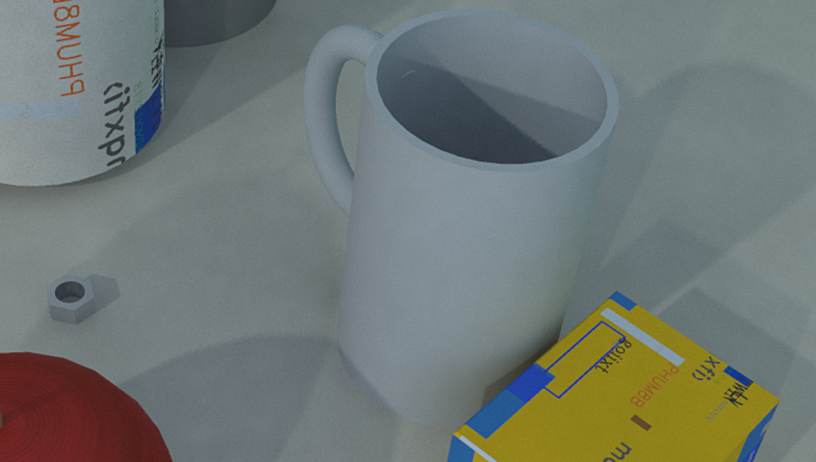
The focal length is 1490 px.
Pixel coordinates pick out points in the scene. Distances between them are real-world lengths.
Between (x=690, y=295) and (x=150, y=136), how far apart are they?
18.2 centimetres

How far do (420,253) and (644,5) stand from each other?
24.2cm

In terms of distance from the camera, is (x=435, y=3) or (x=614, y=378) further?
(x=435, y=3)

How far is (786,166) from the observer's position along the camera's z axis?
20.67 inches

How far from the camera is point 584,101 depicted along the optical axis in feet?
1.312

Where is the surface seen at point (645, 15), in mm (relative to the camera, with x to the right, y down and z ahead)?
(92, -84, 581)

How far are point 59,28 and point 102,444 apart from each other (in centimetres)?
15.1

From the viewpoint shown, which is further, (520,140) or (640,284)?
(640,284)

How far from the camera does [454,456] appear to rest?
0.390m

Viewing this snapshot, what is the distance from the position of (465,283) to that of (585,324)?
49 mm

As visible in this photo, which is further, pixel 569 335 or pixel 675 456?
pixel 569 335

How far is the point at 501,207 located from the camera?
0.366 metres

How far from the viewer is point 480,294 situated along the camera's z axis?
38.8cm

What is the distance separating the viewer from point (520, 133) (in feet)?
1.399

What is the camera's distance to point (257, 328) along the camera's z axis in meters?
0.446

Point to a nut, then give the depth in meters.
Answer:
[69, 290], 0.445 meters

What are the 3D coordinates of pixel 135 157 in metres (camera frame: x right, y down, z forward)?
(-0.090, -0.024, 0.493)

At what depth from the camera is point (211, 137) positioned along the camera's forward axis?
1.655ft
